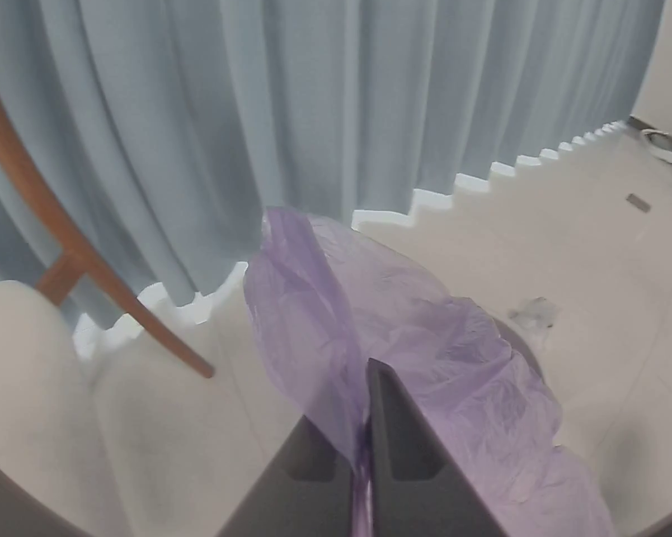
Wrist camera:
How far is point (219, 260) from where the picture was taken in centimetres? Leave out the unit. 63.9
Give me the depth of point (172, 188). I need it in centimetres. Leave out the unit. 45.2
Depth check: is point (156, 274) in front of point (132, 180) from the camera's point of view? no
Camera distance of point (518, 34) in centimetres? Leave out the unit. 53.8
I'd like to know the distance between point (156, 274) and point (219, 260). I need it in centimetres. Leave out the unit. 14.4
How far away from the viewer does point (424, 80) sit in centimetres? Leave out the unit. 51.8
